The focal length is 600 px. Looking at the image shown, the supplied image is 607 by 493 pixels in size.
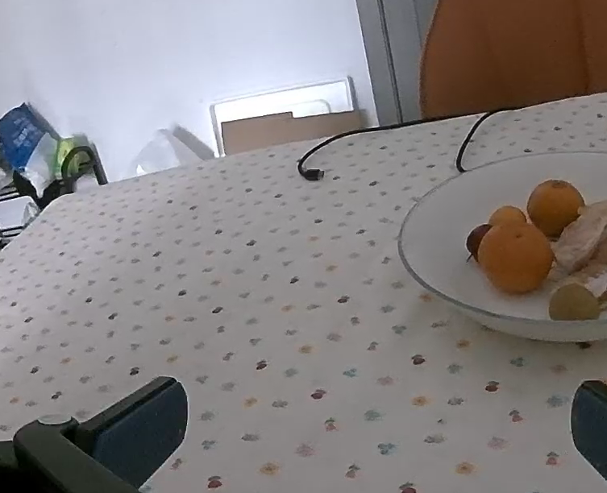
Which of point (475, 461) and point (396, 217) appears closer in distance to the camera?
point (475, 461)

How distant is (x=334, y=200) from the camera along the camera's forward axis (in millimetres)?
535

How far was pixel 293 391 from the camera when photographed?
323 millimetres

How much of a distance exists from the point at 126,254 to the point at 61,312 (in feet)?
0.29

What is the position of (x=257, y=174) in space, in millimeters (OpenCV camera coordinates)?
(-50, -77, 642)

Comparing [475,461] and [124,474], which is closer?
[124,474]

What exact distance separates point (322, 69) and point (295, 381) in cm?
166.4

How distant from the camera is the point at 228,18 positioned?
182.4 centimetres

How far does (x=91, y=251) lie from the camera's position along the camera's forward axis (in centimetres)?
56.7

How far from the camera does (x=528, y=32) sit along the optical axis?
771 millimetres

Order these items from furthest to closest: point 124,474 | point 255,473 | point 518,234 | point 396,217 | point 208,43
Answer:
point 208,43 > point 396,217 > point 518,234 > point 255,473 > point 124,474

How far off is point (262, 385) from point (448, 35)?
0.61 meters

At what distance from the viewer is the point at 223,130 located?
1.95m

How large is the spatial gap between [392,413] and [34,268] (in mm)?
423

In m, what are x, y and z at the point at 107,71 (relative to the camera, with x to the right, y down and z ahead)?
(-0.692, -0.601, 1.964)

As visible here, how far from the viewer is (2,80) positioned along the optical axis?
2.03 meters

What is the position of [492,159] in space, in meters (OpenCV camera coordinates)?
(0.173, -0.081, 0.531)

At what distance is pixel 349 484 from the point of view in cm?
25.8

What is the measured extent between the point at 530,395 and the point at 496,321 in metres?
0.04

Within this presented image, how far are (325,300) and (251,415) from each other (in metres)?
0.11

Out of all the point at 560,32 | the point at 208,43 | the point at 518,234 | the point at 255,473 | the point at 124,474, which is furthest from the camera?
the point at 208,43

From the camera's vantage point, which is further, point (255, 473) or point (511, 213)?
point (511, 213)

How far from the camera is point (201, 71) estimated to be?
192.0 centimetres
